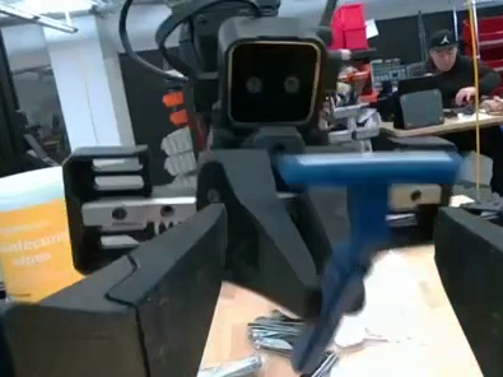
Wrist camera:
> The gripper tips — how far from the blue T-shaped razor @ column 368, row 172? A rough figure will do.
The blue T-shaped razor @ column 368, row 172 is 2 cm away.
